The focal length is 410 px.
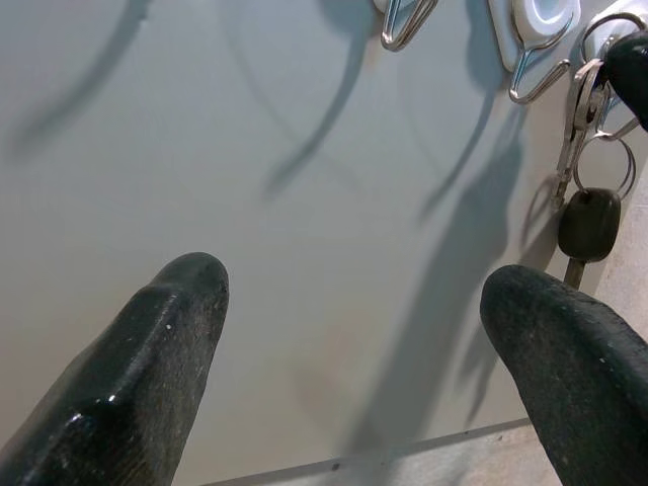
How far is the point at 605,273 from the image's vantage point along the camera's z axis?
0.229 m

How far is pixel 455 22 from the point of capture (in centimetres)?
13.7

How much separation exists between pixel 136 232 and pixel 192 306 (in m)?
0.045

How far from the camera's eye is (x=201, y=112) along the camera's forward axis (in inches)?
4.31

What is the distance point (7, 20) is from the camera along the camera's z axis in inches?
3.41

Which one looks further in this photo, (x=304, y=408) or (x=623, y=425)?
(x=304, y=408)

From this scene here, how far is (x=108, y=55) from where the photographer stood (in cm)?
9.6

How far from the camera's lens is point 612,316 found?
72 mm

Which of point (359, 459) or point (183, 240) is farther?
point (359, 459)

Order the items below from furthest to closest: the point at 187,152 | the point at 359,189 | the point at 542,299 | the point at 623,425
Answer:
the point at 359,189, the point at 187,152, the point at 542,299, the point at 623,425

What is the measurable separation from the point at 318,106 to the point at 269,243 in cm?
4.4

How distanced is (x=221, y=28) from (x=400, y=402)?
15.7 cm

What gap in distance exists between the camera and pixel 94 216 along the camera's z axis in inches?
4.10

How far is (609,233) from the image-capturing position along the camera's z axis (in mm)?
181

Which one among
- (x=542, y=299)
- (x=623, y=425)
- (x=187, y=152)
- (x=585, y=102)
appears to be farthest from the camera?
(x=585, y=102)

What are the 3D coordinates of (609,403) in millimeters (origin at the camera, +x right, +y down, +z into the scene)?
(42, 25, 61)

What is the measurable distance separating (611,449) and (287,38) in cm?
11.5

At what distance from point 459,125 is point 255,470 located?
149 mm

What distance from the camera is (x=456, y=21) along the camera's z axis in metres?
0.137

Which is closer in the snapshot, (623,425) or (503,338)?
(623,425)

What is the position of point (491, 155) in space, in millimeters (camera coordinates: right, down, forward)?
(63, -33, 162)

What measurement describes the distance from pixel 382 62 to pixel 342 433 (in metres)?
0.143

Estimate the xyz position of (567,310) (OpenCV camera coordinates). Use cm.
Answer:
(4.2, 1.3, 7.3)
